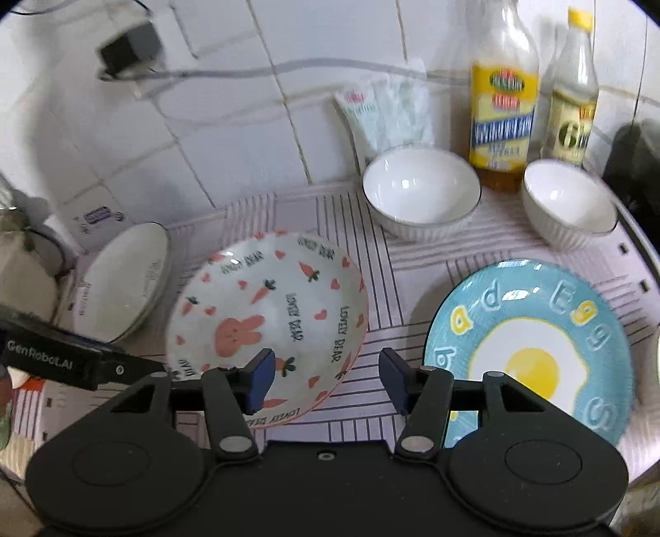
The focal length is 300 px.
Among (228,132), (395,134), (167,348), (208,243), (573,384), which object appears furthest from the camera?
(208,243)

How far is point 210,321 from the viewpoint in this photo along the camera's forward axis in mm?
305

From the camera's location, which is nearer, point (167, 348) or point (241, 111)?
point (167, 348)

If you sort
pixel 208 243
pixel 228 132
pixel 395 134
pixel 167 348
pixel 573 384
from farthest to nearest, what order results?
1. pixel 208 243
2. pixel 228 132
3. pixel 395 134
4. pixel 167 348
5. pixel 573 384

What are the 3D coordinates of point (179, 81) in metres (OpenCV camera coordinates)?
(-0.170, -0.239, 0.267)

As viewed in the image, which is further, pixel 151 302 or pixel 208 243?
pixel 208 243

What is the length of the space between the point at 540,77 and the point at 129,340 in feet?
2.095

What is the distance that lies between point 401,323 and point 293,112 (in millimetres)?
271

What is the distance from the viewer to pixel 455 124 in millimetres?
341

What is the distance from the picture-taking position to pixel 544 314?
0.231 meters

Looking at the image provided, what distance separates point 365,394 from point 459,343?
89mm

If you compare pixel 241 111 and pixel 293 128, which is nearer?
pixel 241 111

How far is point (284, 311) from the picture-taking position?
0.300 metres

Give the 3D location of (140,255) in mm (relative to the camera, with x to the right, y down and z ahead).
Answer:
(-282, -48, 405)

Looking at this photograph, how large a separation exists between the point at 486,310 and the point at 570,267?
0.130 m

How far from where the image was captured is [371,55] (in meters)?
0.267

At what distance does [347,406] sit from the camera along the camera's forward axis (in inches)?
9.40

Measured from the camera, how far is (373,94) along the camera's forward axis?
282mm

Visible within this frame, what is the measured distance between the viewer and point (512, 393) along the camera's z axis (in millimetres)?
77

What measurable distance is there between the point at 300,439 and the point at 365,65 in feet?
1.258

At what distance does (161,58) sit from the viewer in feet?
0.764

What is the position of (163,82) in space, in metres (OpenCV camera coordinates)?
(-0.188, -0.238, 0.261)

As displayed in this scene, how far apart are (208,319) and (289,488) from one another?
0.931 ft
